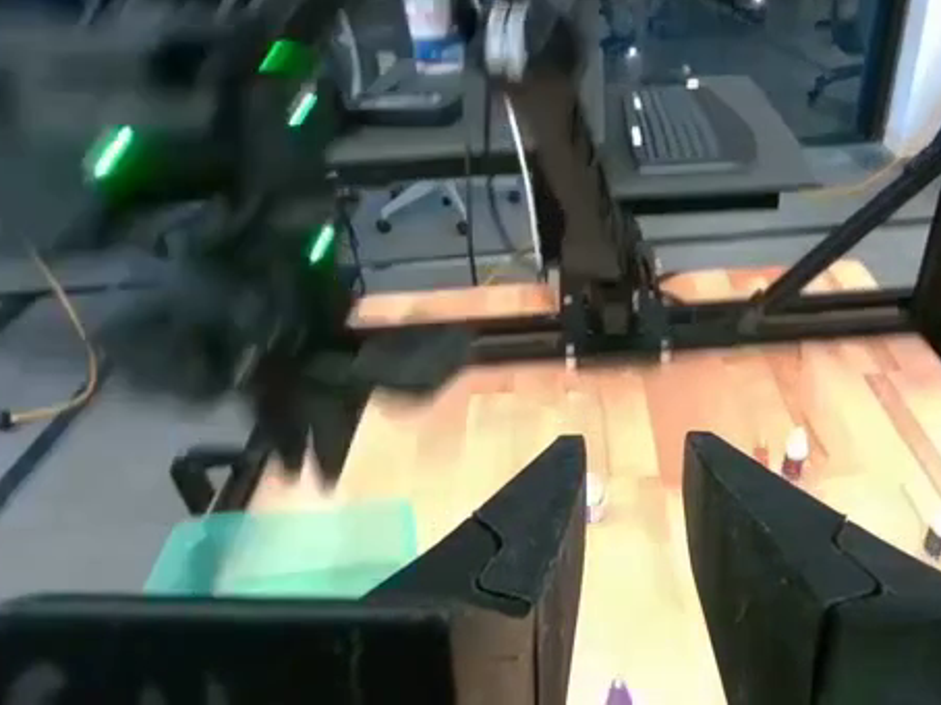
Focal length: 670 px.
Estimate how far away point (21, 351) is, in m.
2.439
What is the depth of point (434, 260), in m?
2.807
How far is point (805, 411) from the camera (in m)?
0.680
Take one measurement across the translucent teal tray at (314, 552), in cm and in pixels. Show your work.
Actual span ~ 18.8 cm
Edge pixels: (154, 567), (414, 545)
Span in pixels = sqrt((414 - 154)**2 + (567 - 545)**2) = 261 px
